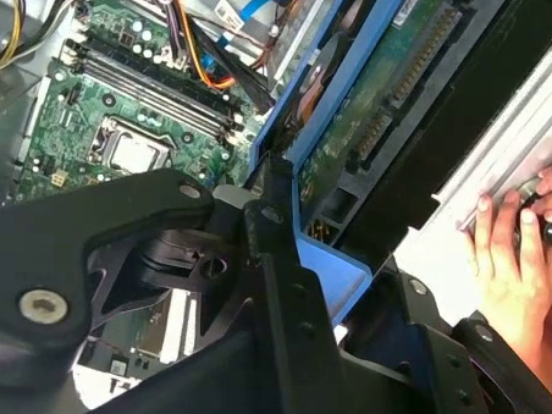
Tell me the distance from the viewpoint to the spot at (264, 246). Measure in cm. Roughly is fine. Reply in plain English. From where the picture was taken, the spot at (264, 246) is about 11 cm away.
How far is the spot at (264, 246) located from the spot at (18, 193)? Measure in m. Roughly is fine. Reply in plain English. Measured point to point, the spot at (264, 246) and the spot at (18, 193) are 0.45 m apart.
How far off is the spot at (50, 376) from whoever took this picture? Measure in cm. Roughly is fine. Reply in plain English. Along the camera's viewing axis, the spot at (50, 376) is 7 cm out.
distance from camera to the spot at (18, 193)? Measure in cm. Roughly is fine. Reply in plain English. The z-distance from the camera to the spot at (18, 193) is 48 cm.
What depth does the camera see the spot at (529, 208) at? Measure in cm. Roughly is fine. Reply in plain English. From the viewpoint of this photo, the spot at (529, 208) is 50 cm away.
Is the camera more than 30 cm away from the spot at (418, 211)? no
